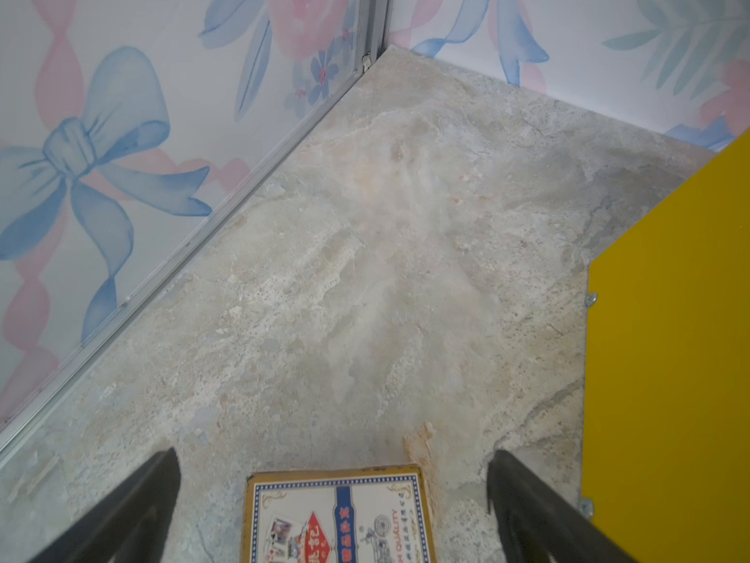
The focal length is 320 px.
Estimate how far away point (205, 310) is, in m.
0.224
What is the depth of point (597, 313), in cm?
21.8
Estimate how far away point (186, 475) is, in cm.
17.5
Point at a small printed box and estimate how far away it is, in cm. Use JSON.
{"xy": [347, 517], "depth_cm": 15.2}
